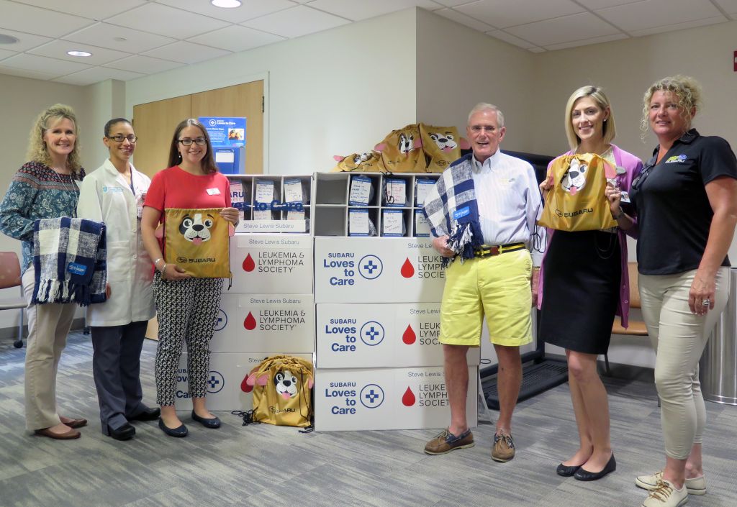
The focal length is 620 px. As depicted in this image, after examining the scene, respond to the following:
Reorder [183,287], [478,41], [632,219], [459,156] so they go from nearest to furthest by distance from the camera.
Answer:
1. [632,219]
2. [183,287]
3. [459,156]
4. [478,41]

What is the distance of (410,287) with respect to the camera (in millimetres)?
3197

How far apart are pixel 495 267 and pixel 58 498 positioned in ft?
6.49

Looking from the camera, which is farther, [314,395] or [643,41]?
[643,41]

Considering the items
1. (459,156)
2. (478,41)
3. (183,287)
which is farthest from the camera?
(478,41)

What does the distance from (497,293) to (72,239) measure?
1.93 m

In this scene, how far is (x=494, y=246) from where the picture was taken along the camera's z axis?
2.75 metres

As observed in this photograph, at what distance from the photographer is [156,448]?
2.91m

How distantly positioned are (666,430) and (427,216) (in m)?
1.40

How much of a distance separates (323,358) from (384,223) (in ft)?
2.51

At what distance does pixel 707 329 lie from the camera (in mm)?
2150

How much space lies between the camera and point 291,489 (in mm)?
2477

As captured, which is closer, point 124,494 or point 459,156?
point 124,494

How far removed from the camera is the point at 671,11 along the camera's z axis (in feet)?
13.1

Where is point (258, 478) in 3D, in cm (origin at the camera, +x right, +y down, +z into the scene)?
(-45, 93, 258)

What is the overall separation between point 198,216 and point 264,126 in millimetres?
2291

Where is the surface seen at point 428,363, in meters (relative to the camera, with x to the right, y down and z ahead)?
(0.31, 0.56, 3.20)

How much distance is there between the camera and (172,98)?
5809 mm

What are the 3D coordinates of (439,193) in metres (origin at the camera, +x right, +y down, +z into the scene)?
(0.34, -0.29, 2.99)

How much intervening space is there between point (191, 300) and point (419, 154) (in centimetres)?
155

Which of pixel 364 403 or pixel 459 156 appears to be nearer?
pixel 364 403

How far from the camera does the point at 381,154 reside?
373cm

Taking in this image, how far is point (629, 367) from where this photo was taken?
459 centimetres
